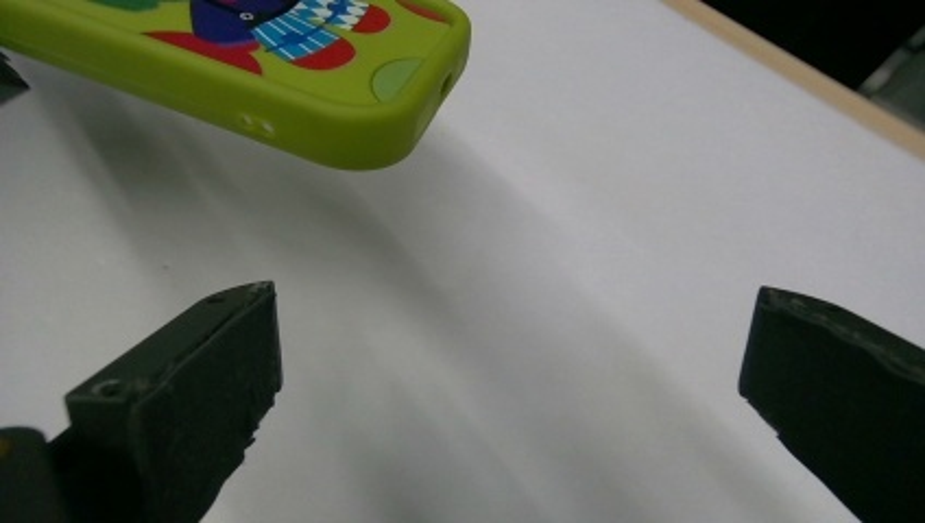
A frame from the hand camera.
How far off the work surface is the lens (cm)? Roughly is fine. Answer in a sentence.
The camera is at 14 cm.
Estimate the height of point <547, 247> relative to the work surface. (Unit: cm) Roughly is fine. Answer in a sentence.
Its height is 0 cm.
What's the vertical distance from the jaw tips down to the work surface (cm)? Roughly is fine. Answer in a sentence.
I'd estimate 5 cm.
